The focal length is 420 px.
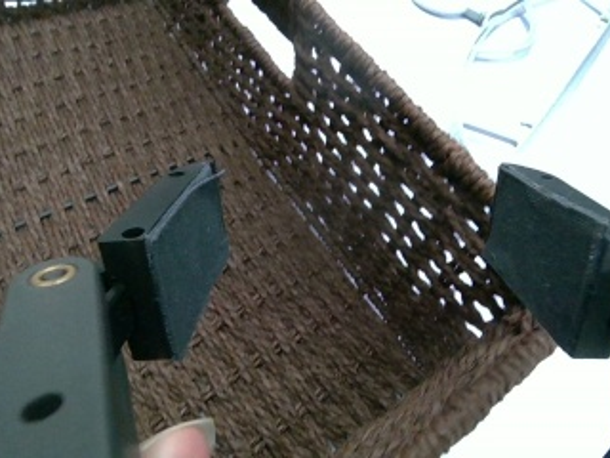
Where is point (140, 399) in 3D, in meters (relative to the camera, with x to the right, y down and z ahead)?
(-0.074, 0.077, 0.190)

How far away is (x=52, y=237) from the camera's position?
0.227 m

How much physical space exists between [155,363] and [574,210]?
0.608 feet

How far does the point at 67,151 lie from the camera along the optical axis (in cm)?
25.7

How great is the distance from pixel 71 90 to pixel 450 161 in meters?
0.261

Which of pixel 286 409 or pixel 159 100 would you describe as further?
pixel 159 100

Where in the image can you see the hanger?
(502, 37)

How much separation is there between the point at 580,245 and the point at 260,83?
200 millimetres

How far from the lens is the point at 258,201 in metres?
0.254

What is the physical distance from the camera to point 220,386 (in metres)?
0.197

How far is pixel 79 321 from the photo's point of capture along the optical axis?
2.56 inches

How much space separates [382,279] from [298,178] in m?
0.079

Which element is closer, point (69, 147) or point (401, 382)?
point (401, 382)

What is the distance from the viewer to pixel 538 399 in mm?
213

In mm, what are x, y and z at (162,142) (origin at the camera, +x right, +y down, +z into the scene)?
(-90, -55, 270)

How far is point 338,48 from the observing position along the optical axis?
0.160m

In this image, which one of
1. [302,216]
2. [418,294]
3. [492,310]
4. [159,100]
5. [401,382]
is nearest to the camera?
[492,310]

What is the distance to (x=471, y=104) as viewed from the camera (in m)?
0.328
